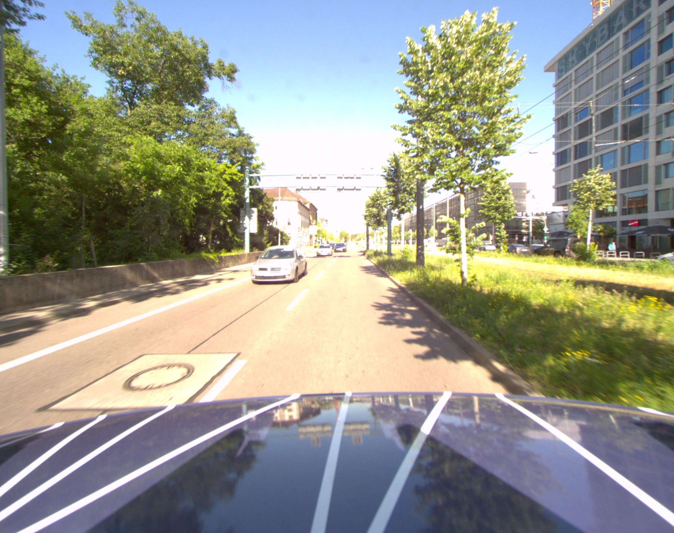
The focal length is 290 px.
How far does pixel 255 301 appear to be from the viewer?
8.91 metres

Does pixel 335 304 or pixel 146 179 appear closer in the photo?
pixel 335 304

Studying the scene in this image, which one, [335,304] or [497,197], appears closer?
[335,304]

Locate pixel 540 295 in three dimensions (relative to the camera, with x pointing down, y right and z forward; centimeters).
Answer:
(69, 494, 701)

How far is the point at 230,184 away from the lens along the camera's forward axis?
2106 cm

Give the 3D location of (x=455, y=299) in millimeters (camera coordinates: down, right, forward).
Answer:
(697, 2553, 6261)

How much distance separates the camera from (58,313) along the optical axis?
7506 millimetres

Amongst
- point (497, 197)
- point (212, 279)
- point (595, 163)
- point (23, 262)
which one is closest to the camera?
point (23, 262)

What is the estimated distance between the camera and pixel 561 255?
22.1 metres

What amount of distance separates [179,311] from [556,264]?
19091 mm

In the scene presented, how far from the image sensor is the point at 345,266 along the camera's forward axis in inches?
805

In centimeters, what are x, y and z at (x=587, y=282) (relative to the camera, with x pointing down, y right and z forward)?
(55, 897, 1023)

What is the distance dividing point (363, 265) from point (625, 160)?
43.2 meters

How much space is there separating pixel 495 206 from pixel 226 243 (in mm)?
23914

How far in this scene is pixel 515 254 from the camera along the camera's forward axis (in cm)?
2332

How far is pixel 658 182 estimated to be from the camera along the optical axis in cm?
3143

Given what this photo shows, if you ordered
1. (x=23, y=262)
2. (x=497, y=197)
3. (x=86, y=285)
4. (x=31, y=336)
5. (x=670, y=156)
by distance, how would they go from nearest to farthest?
(x=31, y=336)
(x=23, y=262)
(x=86, y=285)
(x=497, y=197)
(x=670, y=156)

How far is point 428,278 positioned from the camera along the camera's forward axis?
10.8 m

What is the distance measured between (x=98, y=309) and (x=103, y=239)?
9.07 metres

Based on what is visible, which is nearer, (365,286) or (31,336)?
(31,336)

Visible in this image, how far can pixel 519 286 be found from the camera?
853 cm

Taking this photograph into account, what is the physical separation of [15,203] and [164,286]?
4.69 m

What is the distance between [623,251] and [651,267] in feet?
121
